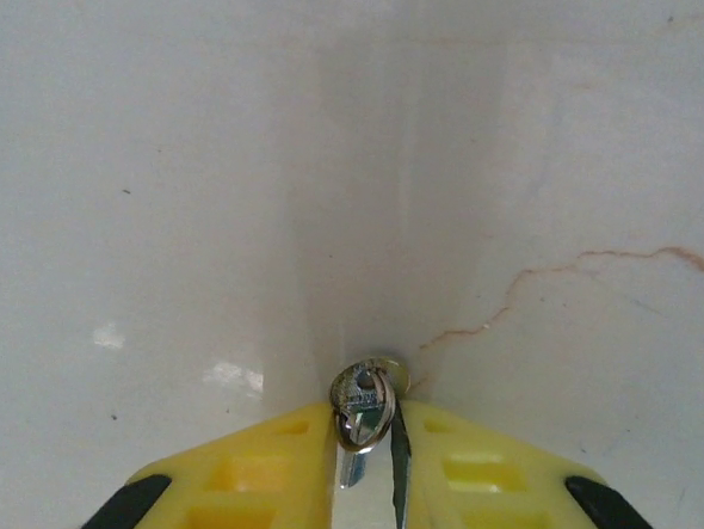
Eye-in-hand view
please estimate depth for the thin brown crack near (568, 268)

Approximately 79 millimetres.

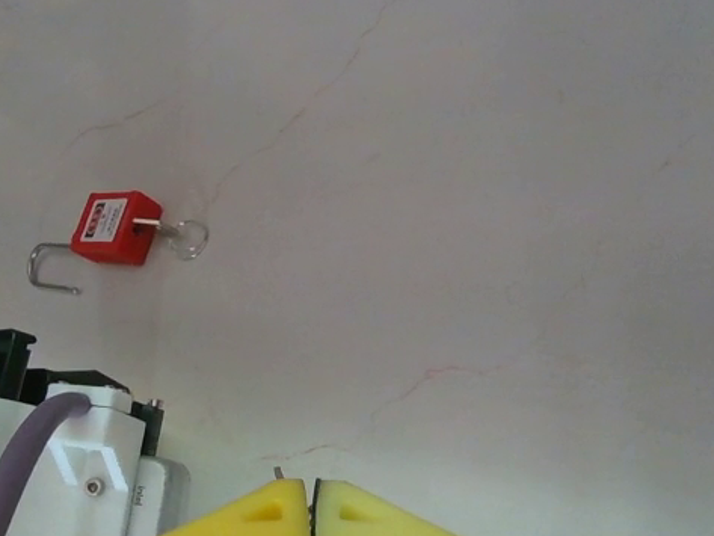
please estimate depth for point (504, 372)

Approximately 224 millimetres.

